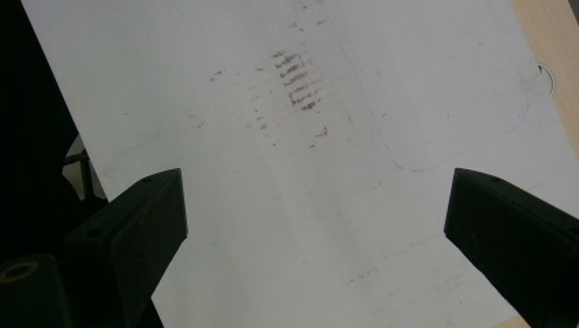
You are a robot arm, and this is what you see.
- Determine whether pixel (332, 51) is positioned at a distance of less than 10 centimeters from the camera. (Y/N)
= N
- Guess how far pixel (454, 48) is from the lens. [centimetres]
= 33.7
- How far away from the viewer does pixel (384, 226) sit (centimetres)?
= 33.0
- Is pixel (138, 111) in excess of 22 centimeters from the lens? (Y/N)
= Y
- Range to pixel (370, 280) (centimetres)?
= 32.9
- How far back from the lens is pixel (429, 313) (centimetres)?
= 33.2
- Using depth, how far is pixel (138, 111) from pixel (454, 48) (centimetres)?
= 35.9
